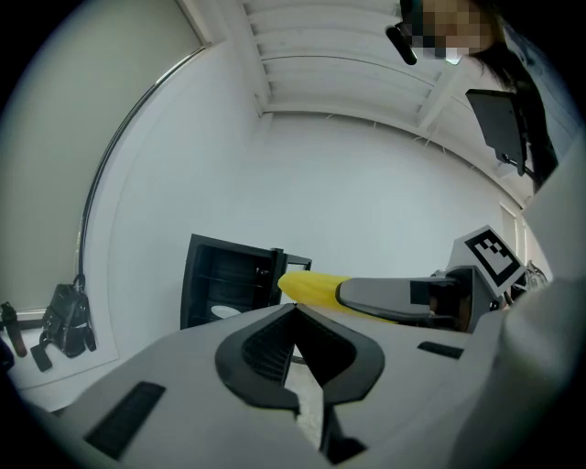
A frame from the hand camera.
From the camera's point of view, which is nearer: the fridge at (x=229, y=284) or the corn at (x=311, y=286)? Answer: Comparing the fridge at (x=229, y=284) and the corn at (x=311, y=286), the smaller distance from the camera belongs to the corn.
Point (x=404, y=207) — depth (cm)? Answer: From the look of it, point (x=404, y=207) is 115.4 cm from the camera.
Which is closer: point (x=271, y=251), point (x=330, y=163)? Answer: Between point (x=271, y=251) and point (x=330, y=163), the one more in the foreground is point (x=271, y=251).
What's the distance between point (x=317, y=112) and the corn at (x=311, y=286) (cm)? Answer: A string stretched from point (x=317, y=112) to the corn at (x=311, y=286) would measure 196.3 cm.
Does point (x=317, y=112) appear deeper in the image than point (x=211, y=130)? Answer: Yes
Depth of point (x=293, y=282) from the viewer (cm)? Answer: Point (x=293, y=282) has a depth from the camera of 15.7 cm.
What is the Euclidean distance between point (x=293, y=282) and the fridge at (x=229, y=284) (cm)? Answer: The fridge at (x=229, y=284) lies at a distance from point (x=293, y=282) of about 75.3 cm.
